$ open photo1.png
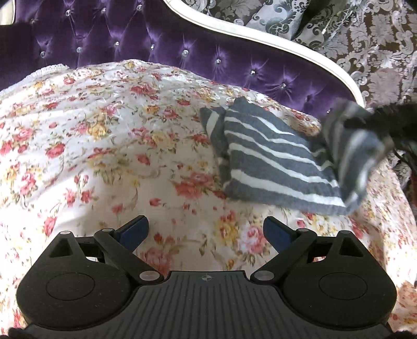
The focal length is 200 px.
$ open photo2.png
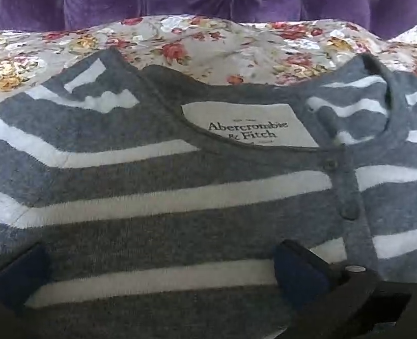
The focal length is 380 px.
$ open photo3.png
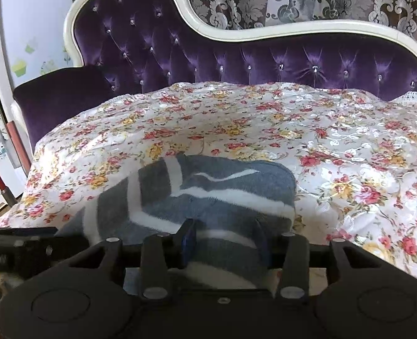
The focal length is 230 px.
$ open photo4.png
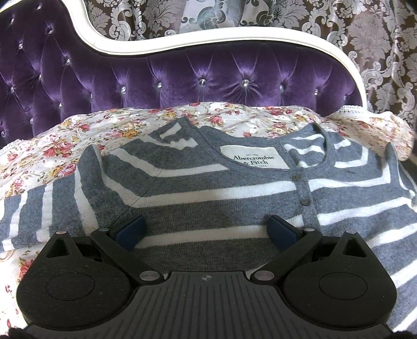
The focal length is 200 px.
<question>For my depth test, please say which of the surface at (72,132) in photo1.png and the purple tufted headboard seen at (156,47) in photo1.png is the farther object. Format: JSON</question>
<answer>{"estimate": "purple tufted headboard seen at (156,47) in photo1.png"}</answer>
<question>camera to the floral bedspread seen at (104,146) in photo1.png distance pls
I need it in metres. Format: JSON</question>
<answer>{"estimate_m": 0.195}</answer>
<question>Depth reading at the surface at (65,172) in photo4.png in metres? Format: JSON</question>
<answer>{"estimate_m": 0.196}</answer>
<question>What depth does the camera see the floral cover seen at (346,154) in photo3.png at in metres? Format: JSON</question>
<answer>{"estimate_m": 0.261}</answer>
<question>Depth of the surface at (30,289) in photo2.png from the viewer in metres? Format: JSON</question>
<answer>{"estimate_m": 0.112}</answer>
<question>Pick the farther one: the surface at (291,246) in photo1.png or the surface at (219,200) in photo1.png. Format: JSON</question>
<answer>{"estimate": "surface at (219,200) in photo1.png"}</answer>
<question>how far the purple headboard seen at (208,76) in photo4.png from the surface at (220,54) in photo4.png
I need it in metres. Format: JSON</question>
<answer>{"estimate_m": 0.056}</answer>
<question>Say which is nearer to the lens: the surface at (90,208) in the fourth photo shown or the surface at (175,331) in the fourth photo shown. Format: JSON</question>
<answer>{"estimate": "surface at (175,331) in the fourth photo shown"}</answer>
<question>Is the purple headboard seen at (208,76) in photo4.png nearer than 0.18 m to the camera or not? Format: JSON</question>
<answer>{"estimate": false}</answer>
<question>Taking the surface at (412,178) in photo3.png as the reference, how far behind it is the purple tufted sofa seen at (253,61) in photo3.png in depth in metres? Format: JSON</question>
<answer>{"estimate_m": 0.421}</answer>
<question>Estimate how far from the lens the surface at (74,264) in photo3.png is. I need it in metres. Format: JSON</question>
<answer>{"estimate_m": 0.070}</answer>
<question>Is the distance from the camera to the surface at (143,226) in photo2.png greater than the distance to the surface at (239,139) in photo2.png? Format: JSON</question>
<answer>{"estimate": false}</answer>
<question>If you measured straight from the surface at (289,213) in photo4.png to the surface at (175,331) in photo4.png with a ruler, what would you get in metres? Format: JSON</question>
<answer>{"estimate_m": 0.123}</answer>
